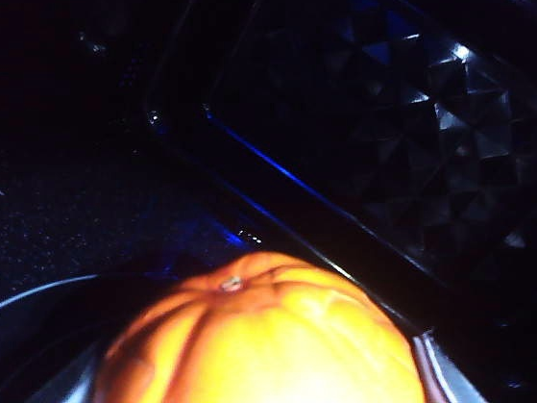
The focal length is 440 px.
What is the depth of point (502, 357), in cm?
24.7
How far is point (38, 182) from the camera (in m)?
0.19
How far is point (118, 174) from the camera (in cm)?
22.7
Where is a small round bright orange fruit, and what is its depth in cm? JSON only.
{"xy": [256, 333], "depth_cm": 7.9}
